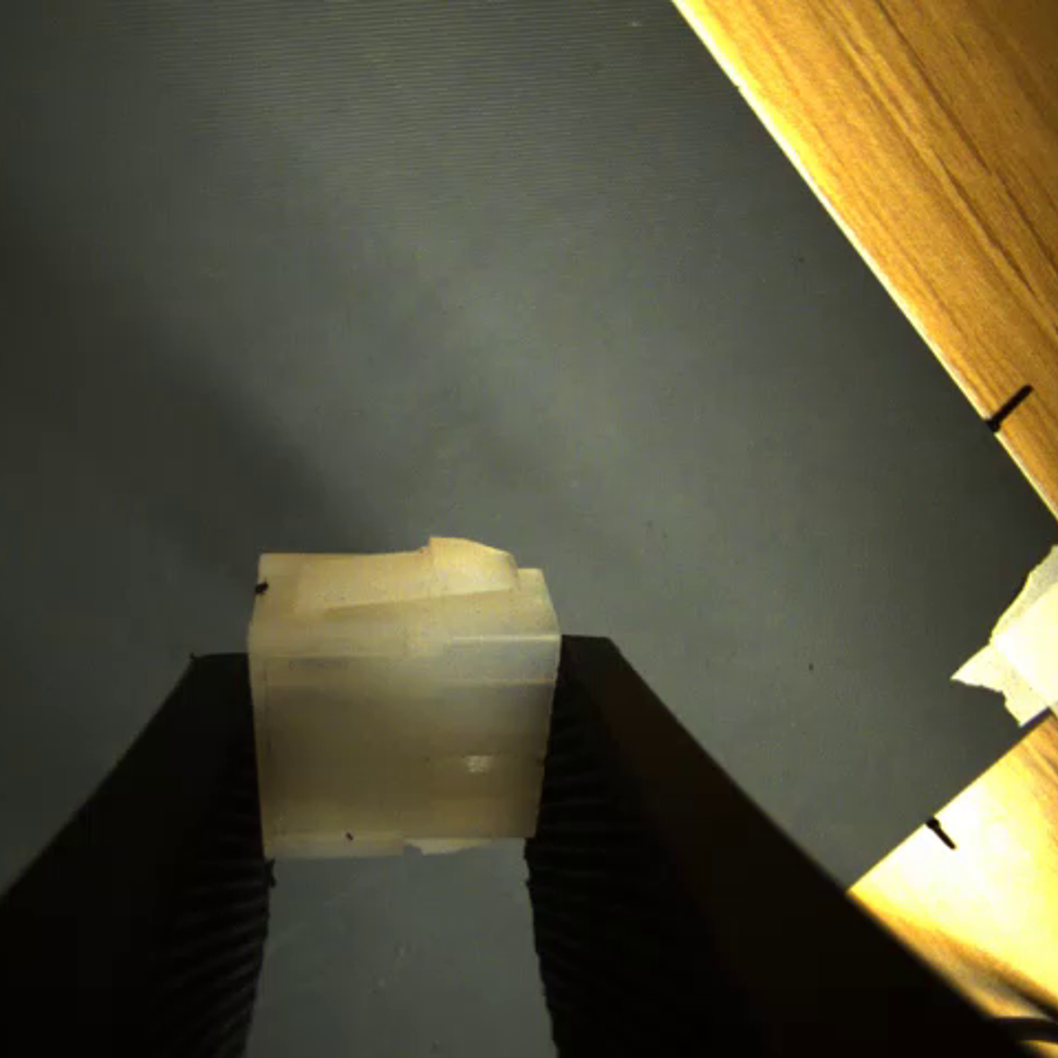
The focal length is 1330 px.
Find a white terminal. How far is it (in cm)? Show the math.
Position in the image: (400, 717)
Opposite edges: (255, 705), (554, 688)
Size in pixels = √((554 - 255)² + (705 - 688)²) = 299 px
Real size ≈ 2.7 cm
Depth = focal length × real size / size in pixels = 1330 × 2.7 / 299 = 12.0 cm
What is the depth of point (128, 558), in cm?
25.1
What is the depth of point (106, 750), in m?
0.263
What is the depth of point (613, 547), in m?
0.268
